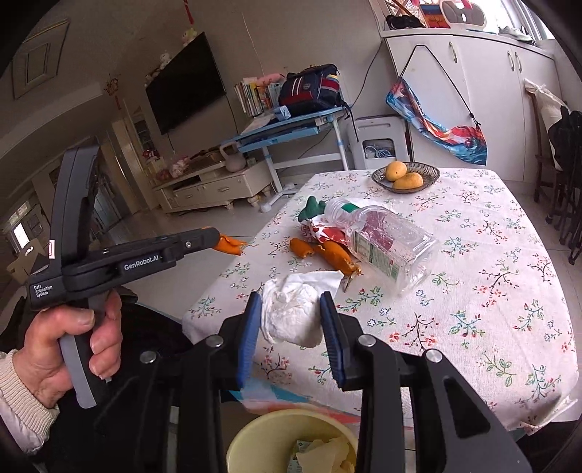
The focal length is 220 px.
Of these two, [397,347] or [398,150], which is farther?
[398,150]

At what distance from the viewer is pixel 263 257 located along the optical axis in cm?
35.7

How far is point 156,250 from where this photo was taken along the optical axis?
13.3 centimetres

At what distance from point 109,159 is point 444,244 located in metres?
5.18

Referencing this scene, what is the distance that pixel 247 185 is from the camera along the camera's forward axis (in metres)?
1.68

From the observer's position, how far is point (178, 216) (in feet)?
7.88

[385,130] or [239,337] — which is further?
[385,130]

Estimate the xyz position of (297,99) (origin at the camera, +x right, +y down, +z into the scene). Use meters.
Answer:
(0.037, -0.739, 1.047)

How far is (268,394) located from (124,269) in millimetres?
300

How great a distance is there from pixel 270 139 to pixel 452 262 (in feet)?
4.07

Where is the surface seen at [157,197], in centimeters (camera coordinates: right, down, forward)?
(-175.3, -53.3, 256.0)

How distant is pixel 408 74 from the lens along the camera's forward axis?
85.6 centimetres

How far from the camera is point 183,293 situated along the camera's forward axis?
112.6 centimetres

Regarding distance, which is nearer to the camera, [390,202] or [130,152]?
[390,202]

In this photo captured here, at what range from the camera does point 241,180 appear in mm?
1668

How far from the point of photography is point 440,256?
240 mm

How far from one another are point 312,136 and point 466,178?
4.480ft

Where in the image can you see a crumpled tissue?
(291,313)
